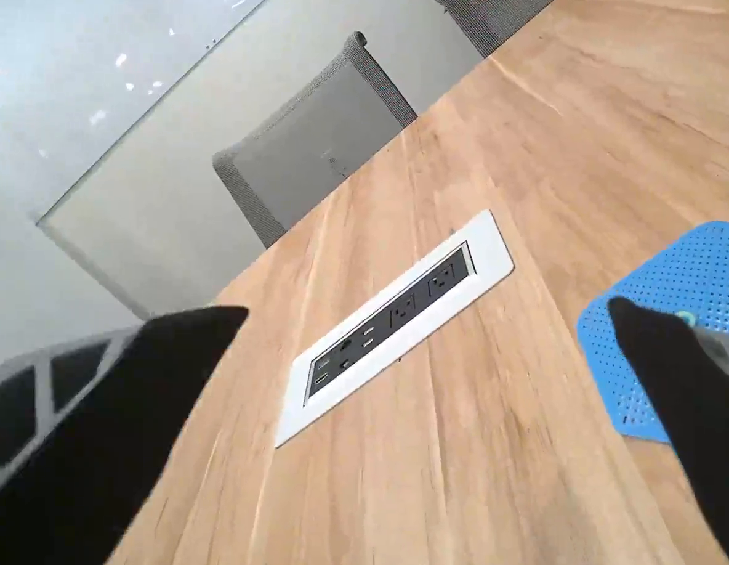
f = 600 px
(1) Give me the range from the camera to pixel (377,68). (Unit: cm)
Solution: About 109.3 cm.
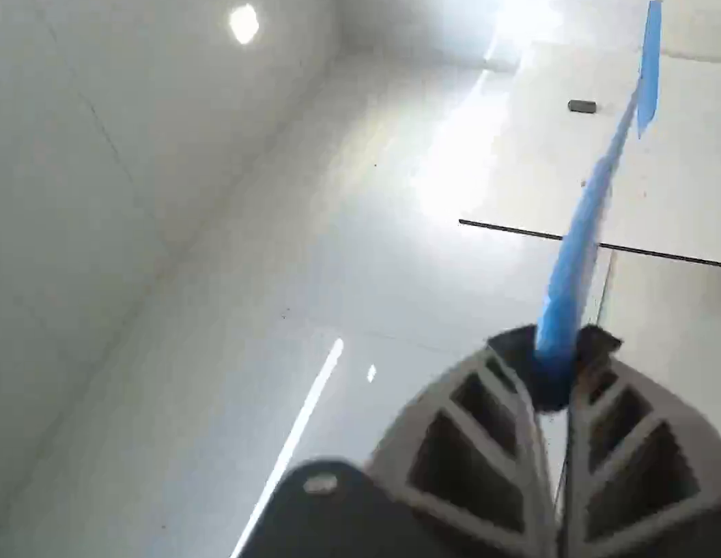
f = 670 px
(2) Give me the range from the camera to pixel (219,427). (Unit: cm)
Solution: About 260.1 cm.
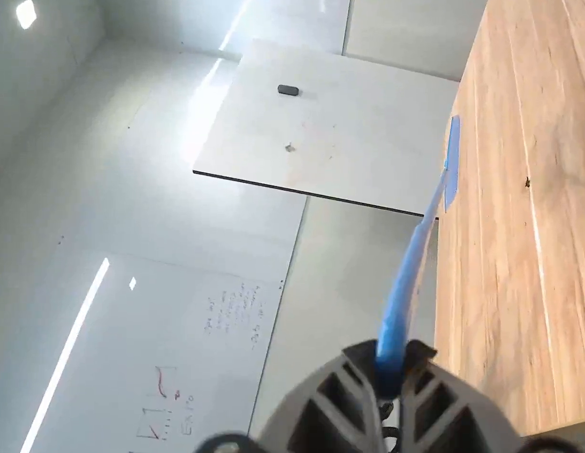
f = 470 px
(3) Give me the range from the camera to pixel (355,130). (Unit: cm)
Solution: About 272.2 cm.
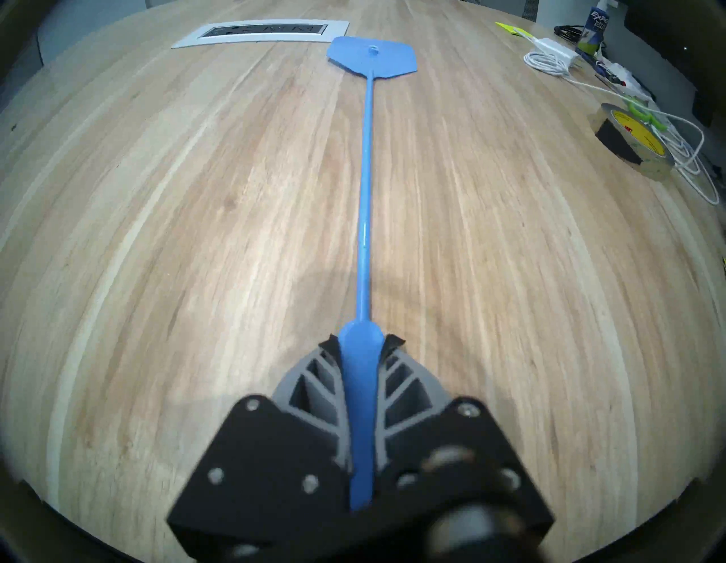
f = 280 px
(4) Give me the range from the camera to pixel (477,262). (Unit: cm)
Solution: About 15.3 cm.
